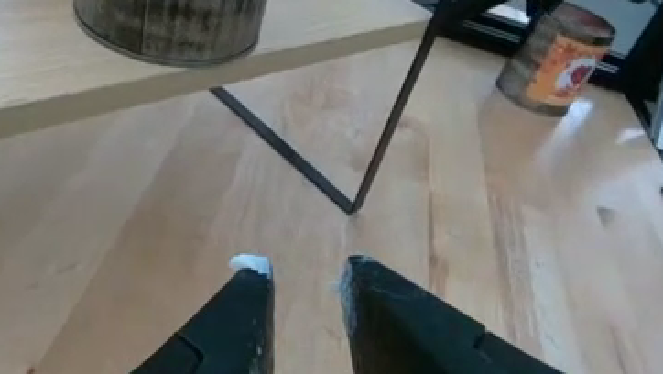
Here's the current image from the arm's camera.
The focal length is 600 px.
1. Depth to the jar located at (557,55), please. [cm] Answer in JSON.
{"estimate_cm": 57.6}
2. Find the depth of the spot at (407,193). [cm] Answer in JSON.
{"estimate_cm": 44.6}
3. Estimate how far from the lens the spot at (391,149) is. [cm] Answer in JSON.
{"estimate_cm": 48.6}
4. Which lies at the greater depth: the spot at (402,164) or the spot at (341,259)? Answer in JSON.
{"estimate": "spot at (402,164)"}
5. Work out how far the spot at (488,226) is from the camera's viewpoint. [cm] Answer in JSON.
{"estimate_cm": 44.6}
